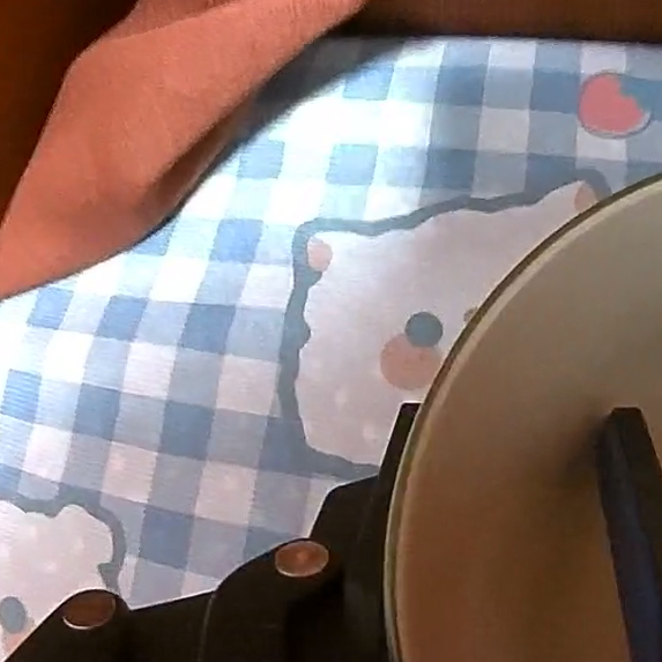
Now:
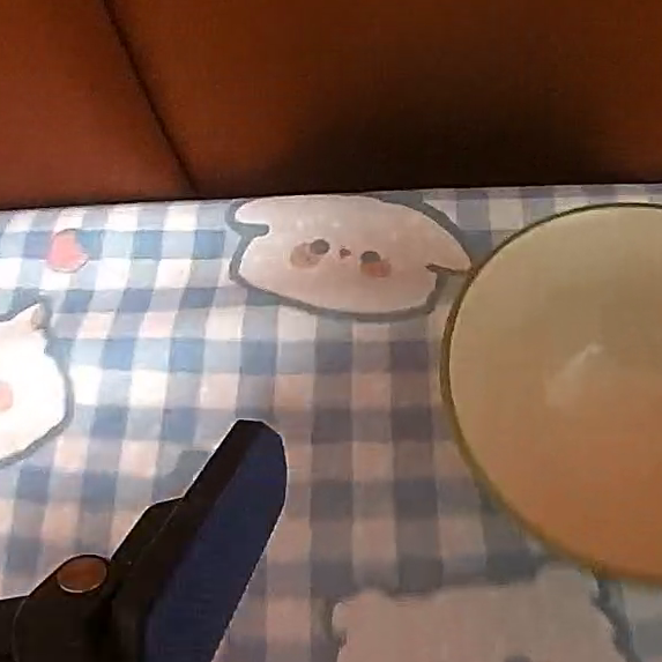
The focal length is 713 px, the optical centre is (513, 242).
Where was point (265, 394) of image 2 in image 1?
out of view
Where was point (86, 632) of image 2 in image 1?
on the gripper
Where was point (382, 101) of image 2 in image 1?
out of view
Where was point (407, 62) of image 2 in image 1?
out of view
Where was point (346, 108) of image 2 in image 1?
out of view
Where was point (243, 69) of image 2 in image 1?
out of view
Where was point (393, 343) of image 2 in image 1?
out of view
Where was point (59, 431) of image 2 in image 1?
out of view
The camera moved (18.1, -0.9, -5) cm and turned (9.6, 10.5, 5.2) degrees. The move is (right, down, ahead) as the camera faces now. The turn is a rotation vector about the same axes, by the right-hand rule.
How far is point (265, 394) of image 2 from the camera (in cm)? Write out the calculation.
Match in image 1: out of view, so can't triangulate
Estimated depth ≈ 23.9 cm
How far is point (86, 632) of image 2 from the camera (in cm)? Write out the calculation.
Match in image 1: it moves with the camera, so can't triangulate
Estimated depth ≈ 6.0 cm
